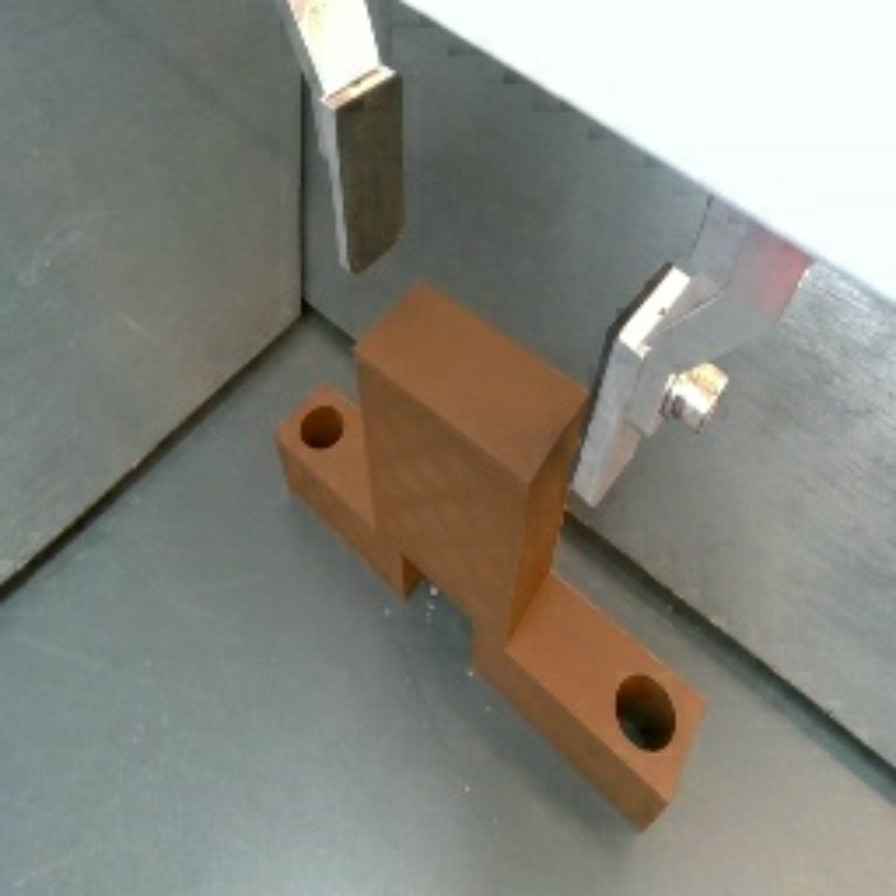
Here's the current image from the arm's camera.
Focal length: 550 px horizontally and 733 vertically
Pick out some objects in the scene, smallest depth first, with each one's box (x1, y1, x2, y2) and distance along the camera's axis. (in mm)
brown plastic block: [357, 287, 588, 637], 141 mm
brown plastic block: [476, 574, 704, 830], 183 mm
brown plastic block: [276, 388, 420, 595], 228 mm

